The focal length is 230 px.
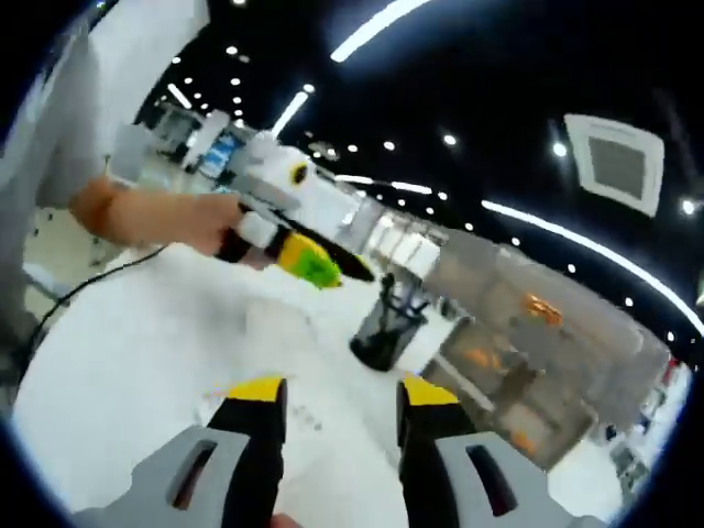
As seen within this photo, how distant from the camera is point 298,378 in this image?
22.5cm

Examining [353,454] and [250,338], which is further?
[250,338]

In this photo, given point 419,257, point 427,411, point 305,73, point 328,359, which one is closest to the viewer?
point 427,411

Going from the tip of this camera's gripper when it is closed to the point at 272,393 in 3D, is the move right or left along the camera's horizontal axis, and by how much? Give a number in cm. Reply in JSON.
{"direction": "left", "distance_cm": 4.2}

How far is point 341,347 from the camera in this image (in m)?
0.340

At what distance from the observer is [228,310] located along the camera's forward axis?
10.49 inches

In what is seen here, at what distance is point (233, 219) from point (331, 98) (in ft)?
13.347

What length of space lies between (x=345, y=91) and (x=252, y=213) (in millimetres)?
3731

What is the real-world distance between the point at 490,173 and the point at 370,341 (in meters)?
3.636

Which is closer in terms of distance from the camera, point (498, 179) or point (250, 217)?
point (250, 217)

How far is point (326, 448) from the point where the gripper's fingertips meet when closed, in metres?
0.087

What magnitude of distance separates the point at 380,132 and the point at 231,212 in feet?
13.706

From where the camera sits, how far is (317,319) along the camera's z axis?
38.8 cm

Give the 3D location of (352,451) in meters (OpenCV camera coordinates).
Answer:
(0.006, 0.156, 0.158)

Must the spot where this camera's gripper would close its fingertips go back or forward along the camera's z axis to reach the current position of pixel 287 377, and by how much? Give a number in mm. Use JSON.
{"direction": "forward", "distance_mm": 91}

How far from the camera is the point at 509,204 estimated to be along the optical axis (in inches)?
123.99

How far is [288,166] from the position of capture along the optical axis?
218mm

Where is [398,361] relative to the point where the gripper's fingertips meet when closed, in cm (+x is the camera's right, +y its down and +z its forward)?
(8.3, 10.5, 26.3)

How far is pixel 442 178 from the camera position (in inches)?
153.56

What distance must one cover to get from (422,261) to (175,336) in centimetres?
612.1

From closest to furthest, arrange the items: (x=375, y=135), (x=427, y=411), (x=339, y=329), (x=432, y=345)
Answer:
(x=427, y=411)
(x=339, y=329)
(x=432, y=345)
(x=375, y=135)

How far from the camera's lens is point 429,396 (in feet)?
0.281

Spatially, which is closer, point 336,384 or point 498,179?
point 336,384

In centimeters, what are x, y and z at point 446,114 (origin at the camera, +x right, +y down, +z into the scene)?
(126.2, -198.2, 225.0)

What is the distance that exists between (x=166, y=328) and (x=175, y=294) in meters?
0.067

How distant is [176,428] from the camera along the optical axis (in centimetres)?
9.8

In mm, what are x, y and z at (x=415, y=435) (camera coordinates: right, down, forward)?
(24, 55, 62)
